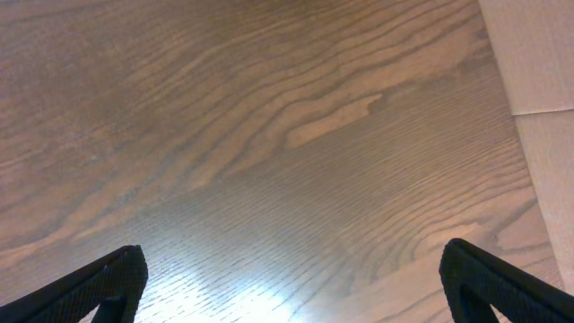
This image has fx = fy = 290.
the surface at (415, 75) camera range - 32.6 centimetres
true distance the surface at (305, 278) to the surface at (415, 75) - 25.7 centimetres
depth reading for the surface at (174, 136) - 28.4 centimetres
